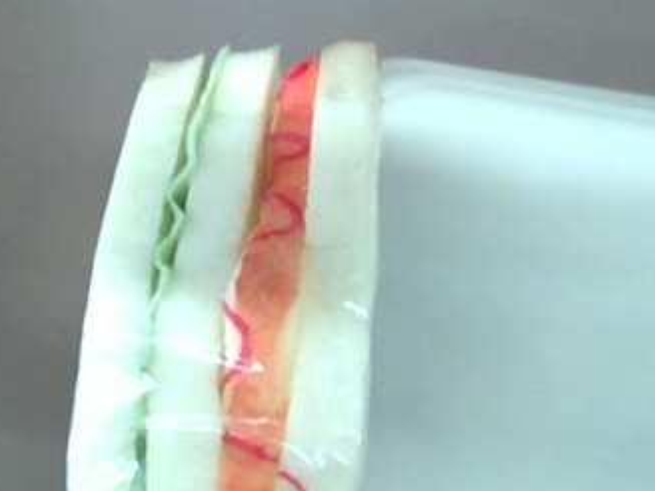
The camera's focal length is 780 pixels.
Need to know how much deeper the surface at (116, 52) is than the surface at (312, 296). 15.9 cm
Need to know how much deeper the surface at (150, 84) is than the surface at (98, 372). 3.5 cm
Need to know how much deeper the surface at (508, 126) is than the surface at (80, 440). 17.0 cm
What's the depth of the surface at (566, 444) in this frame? 31.8 cm
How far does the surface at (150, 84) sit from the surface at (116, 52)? 14.0 cm
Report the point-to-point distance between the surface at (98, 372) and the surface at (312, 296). 3.7 cm
